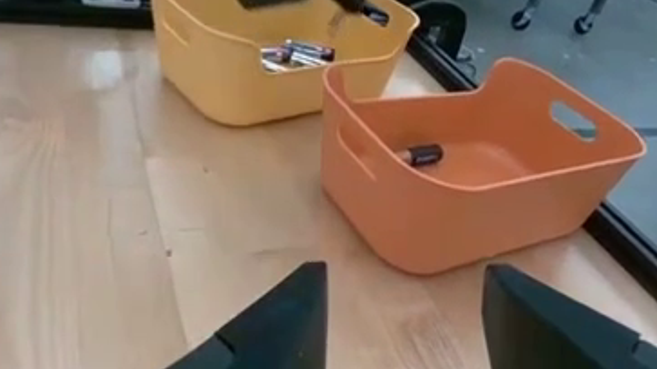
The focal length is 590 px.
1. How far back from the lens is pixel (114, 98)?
approximately 44.7 centimetres
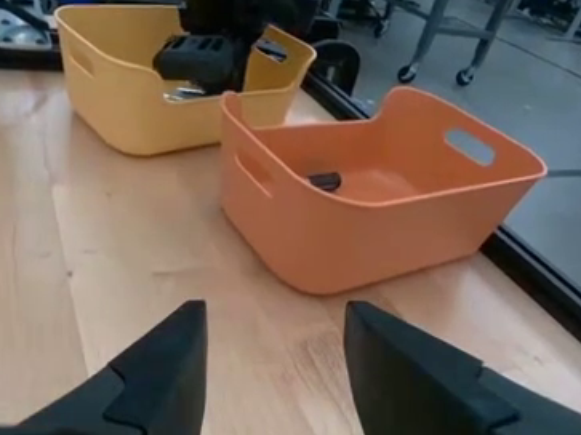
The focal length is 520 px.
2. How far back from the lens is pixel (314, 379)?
approximately 26.8 centimetres
